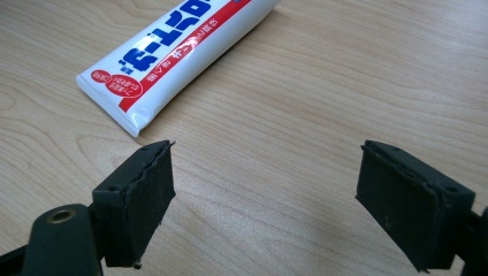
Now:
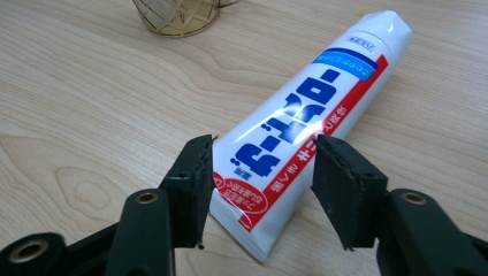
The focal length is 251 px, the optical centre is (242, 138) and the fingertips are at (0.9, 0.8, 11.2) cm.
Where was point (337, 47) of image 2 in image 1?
out of view
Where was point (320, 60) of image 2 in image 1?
out of view
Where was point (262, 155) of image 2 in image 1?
[145, 56]
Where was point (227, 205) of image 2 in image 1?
[110, 94]
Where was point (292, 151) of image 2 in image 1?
[168, 51]
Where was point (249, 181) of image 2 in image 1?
[130, 75]
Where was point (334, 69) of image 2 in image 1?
out of view
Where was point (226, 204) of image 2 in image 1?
[110, 93]
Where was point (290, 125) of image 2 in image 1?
[170, 33]
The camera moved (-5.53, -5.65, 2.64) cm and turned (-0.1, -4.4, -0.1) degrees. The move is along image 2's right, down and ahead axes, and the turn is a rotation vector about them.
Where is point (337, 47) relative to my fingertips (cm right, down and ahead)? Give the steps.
Same point in image 1: out of view, so can't triangulate
Estimated depth ≈ 13.9 cm
Right of the camera = (x - centre x) * depth / focal length = (337 - 242) * 13.9 / 251 = 5.3 cm
Down from the camera = (y - centre y) * depth / focal length = (47 - 138) * 13.9 / 251 = -5.0 cm
From the fingertips = (right, down, depth) - fingertips = (5.3, -5.0, 13.9) - (0.9, 0.8, 11.2) = (4.4, -5.8, 2.7) cm
Would closing now pinch that exact spot? no
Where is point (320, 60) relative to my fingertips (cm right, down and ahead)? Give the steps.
Same point in image 1: out of view, so can't triangulate
Estimated depth ≈ 13.8 cm
Right of the camera = (x - centre x) * depth / focal length = (320 - 242) * 13.8 / 251 = 4.3 cm
Down from the camera = (y - centre y) * depth / focal length = (60 - 138) * 13.8 / 251 = -4.3 cm
From the fingertips = (right, down, depth) - fingertips = (4.3, -4.3, 13.8) - (0.9, 0.8, 11.2) = (3.4, -5.1, 2.6) cm
Would closing now pinch that exact spot? no
